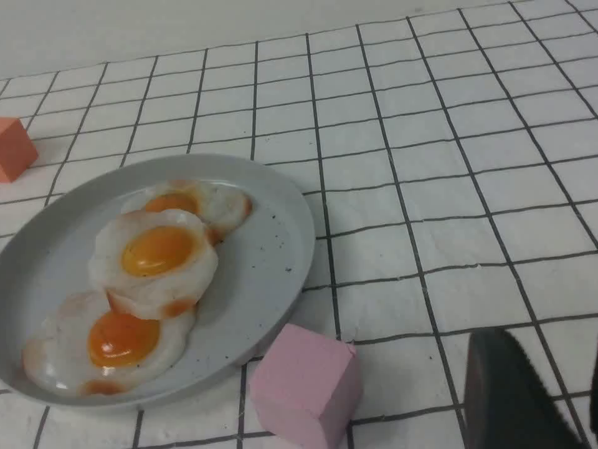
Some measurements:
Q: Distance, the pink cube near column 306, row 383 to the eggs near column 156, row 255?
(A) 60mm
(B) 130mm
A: B
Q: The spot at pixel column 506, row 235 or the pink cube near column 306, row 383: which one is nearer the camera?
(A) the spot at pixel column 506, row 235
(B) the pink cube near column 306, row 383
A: B
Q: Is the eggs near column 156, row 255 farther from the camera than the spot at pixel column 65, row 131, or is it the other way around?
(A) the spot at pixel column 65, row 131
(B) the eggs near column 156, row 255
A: A
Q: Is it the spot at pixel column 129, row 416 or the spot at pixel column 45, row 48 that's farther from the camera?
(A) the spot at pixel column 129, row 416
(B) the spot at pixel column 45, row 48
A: B
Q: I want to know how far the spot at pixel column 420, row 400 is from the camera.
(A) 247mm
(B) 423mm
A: A
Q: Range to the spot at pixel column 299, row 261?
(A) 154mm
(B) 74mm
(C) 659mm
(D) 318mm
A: D
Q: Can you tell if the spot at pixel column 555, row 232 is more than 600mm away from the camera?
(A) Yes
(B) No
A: B
